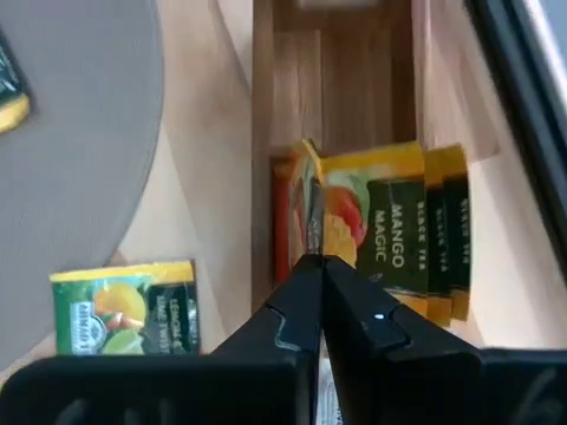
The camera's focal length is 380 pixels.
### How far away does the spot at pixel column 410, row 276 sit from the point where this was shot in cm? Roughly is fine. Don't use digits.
Fourteen centimetres

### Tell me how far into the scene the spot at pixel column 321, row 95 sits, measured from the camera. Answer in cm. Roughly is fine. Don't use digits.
Twenty-one centimetres

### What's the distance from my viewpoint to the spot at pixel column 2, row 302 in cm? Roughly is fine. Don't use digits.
Twenty-one centimetres

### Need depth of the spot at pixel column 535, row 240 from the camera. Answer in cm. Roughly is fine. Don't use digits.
Twenty-one centimetres

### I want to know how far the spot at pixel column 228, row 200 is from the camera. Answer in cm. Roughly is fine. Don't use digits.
Twenty-one centimetres

